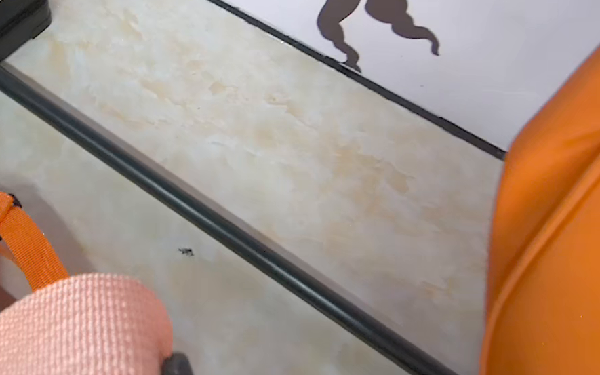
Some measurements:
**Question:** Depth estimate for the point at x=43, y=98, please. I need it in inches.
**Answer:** Approx. 14.6 inches.

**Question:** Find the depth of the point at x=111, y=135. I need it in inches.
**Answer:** Approx. 15.9 inches.

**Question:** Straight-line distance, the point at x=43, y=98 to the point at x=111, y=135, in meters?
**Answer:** Approx. 0.071 meters.

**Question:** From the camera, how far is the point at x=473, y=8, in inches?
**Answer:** Approx. 21.3 inches.

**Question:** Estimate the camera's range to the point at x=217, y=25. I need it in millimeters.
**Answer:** Approx. 534 millimeters.

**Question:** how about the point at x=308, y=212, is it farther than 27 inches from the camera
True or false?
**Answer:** False.

